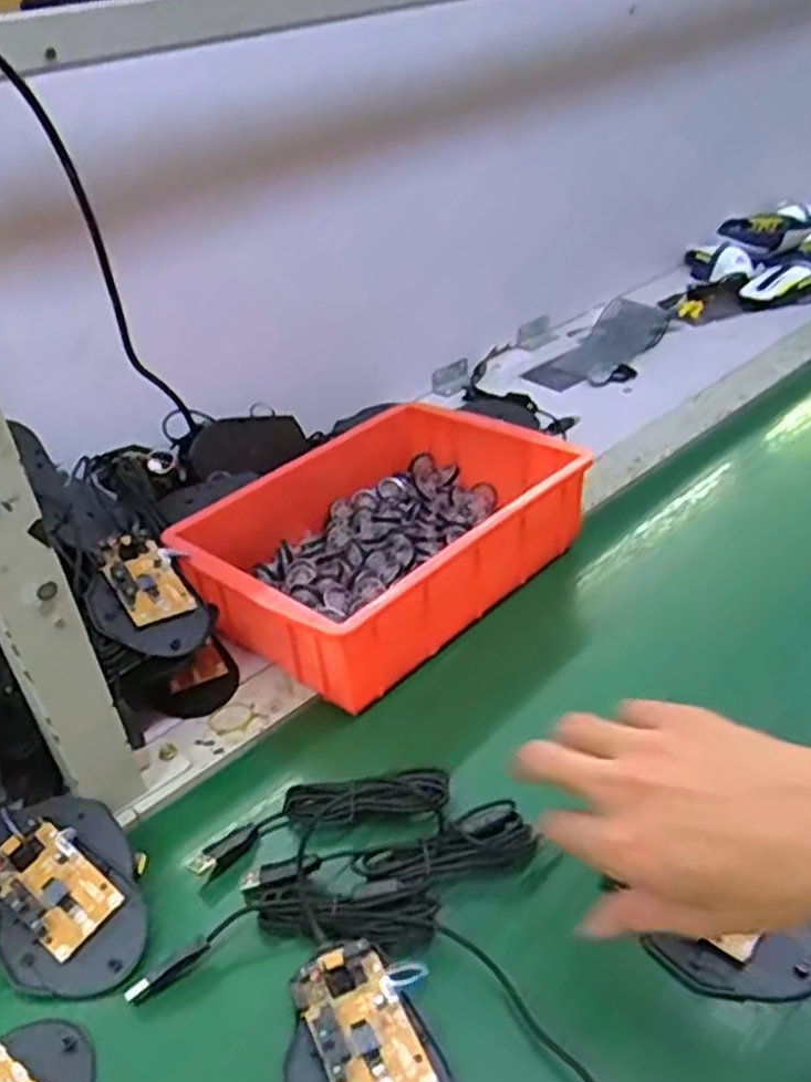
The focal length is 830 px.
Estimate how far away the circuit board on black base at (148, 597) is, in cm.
57.9
